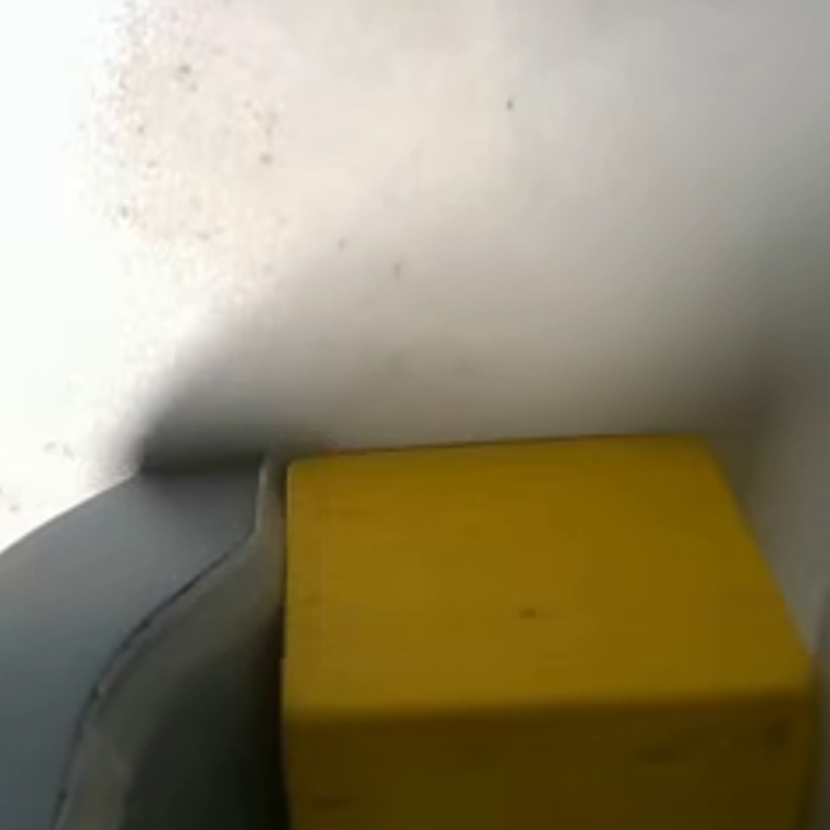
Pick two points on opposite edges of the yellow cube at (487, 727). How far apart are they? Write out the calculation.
True size ≈ 3.9 cm
Edges: (281, 738), (816, 711)
Apparent size = sqrt((816 - 281)^2 + (738 - 711)^2) = 536 px
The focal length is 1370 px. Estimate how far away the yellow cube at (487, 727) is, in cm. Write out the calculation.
Distance from the camera = focal length * true size / apparent size = 1370 * 3.9 / 536 = 10.0 cm
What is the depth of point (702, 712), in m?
0.10
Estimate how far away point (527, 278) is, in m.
0.12
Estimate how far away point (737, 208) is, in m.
0.12
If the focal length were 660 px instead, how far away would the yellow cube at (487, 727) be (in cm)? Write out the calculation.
Distance from the camera = focal length * true size / apparent size = 660 * 3.9 / 536 = 4.8 cm
